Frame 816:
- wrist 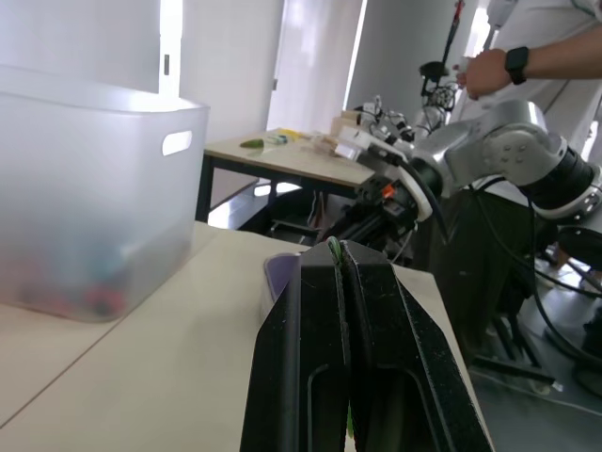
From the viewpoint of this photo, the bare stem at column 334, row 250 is 8.7 centimeters away.
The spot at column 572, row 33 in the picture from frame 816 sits 85.0 centimeters from the camera.
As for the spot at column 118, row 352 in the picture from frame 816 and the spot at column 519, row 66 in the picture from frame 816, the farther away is the spot at column 519, row 66 in the picture from frame 816.
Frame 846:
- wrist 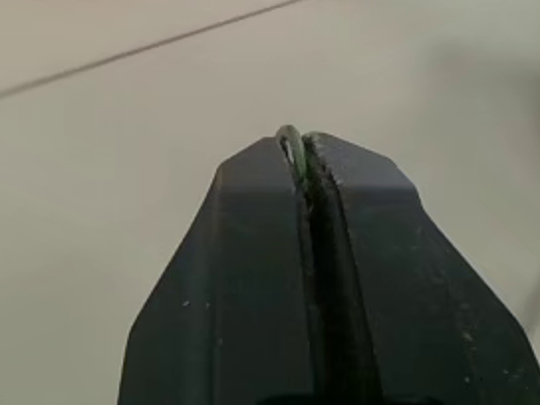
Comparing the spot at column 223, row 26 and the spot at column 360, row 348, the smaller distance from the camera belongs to the spot at column 360, row 348.
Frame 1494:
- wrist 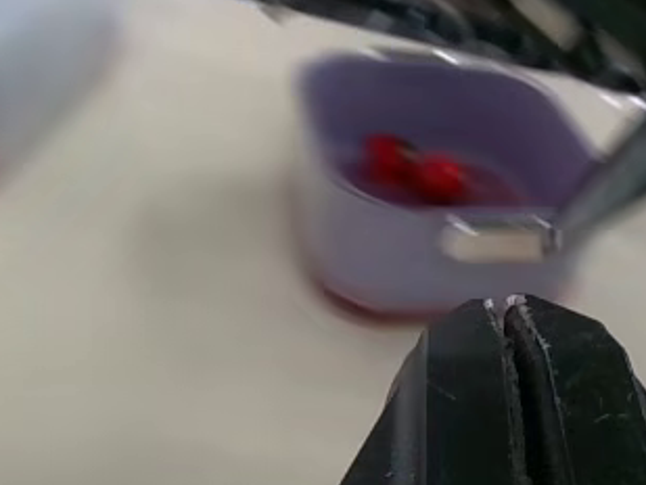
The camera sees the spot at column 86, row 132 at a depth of 48.9 centimeters.
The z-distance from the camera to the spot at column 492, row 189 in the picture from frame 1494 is 47.4 centimeters.
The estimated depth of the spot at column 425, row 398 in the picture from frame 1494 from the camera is 6.8 centimeters.
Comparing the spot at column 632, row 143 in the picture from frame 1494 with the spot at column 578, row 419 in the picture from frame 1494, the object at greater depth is the spot at column 632, row 143 in the picture from frame 1494.
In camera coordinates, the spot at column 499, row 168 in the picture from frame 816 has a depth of 35.1 centimeters.
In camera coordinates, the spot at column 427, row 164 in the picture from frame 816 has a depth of 35.9 centimeters.
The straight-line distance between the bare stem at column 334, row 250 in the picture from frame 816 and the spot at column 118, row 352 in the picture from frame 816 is 35.4 centimeters.
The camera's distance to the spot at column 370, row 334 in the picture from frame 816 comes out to 6.0 centimeters.
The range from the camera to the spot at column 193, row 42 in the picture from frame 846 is 39.2 centimeters.
